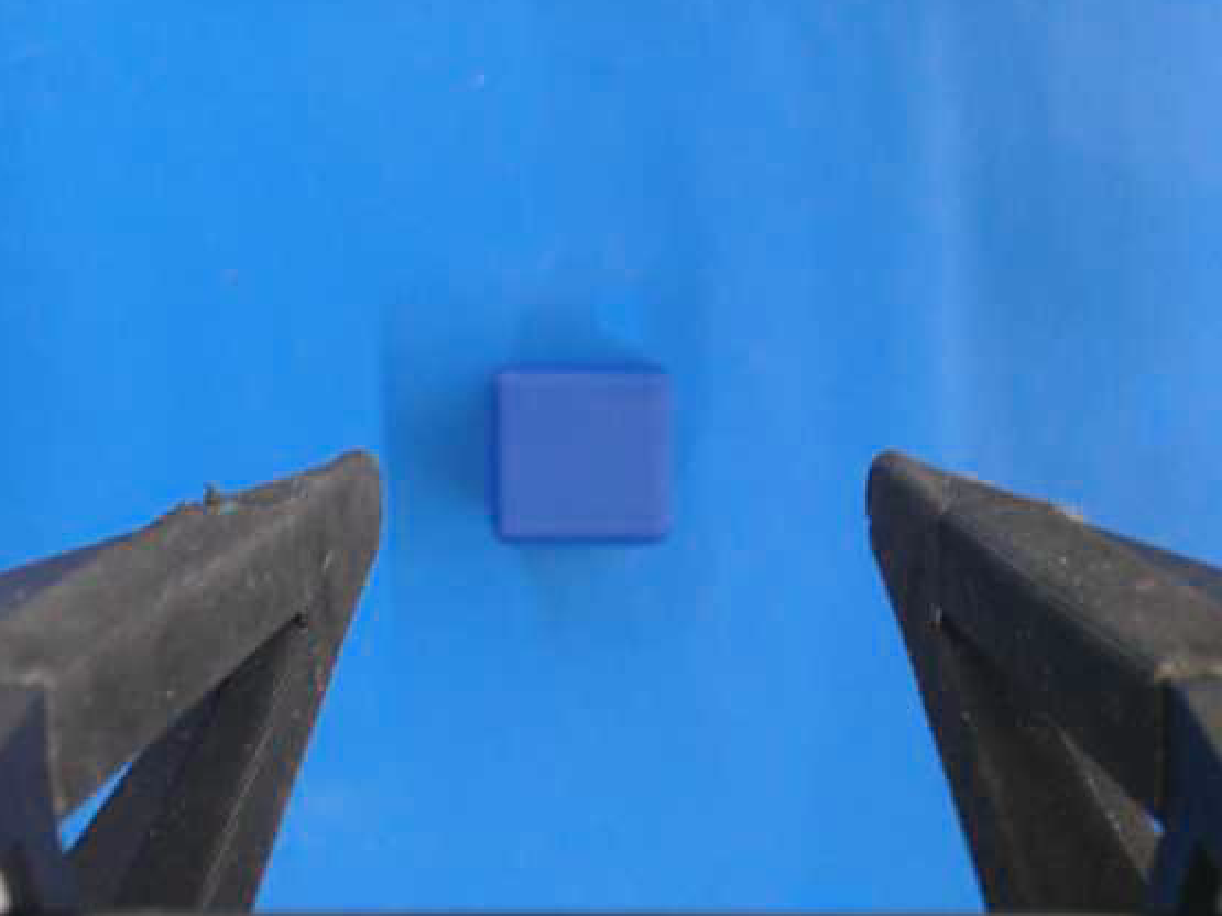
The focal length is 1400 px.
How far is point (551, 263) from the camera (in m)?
0.346
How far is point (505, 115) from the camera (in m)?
0.342
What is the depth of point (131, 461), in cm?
34.7
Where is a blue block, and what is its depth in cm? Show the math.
Location: (582, 452)
Endpoints: (489, 450), (672, 450)
Span in pixels = 672 - 489 = 183 px
Actual span ≈ 4.0 cm
Depth = focal length × actual span / span in pixels = 1400 × 4.0 / 183 = 30.6 cm
